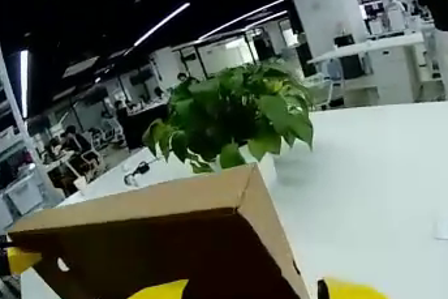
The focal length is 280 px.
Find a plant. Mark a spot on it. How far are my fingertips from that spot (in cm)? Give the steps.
Where the fingertips would meet: at (276, 274), depth ≈ 12.8 cm
Plant: at (254, 105), depth ≈ 52.1 cm
Forward = object depth − fingertip depth = 52.1 − 12.8 = 39.3 cm
Right of the fingertips ≈ -1.0 cm
Down from the fingertips ≈ -16.4 cm
Straight-line distance = √(forward² + right² + down²) = √(39.3² + (-1.0)² + (-16.4)²) = 42.6 cm
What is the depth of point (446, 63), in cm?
188.6
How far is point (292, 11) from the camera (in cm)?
517.1
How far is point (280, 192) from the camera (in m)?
0.599
